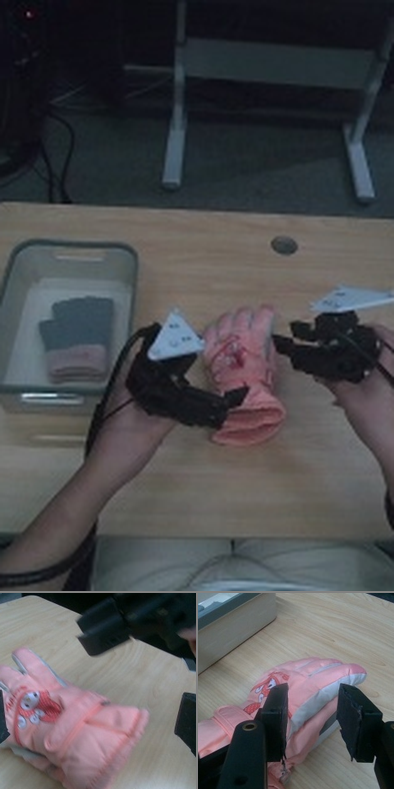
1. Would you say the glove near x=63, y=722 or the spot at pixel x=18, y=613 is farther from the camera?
the spot at pixel x=18, y=613
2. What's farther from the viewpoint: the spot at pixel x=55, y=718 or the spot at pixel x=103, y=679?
the spot at pixel x=103, y=679
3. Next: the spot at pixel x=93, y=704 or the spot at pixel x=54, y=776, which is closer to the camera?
the spot at pixel x=93, y=704
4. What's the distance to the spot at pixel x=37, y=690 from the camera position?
18.5 centimeters
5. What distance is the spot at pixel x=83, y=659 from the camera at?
38.2 centimeters
